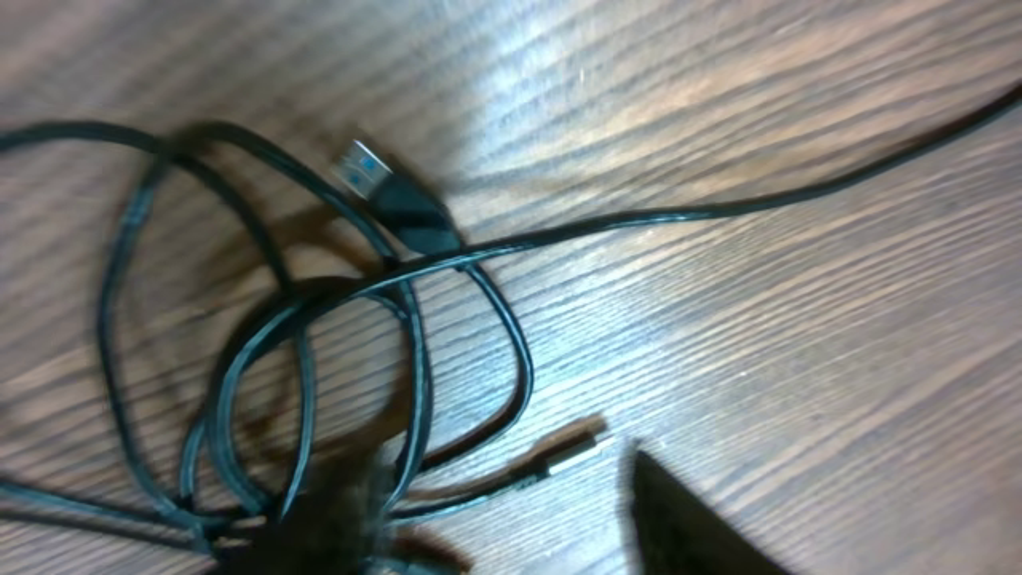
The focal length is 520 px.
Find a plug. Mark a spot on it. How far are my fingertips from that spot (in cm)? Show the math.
Where the fingertips would meet: pixel (507, 472), depth ≈ 9.5 cm
Plug: pixel (406, 208), depth ≈ 15.4 cm
Forward = object depth - fingertip depth = 15.4 - 9.5 = 5.9 cm
Right of the fingertips ≈ -3.1 cm
Down from the fingertips ≈ -5.8 cm
Total distance = √(forward² + right² + down²) = √(5.9² + (-3.1)² + (-5.8)²) = 8.8 cm
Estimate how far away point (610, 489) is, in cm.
21.6
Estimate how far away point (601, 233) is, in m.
0.172
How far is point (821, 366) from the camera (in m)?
0.213
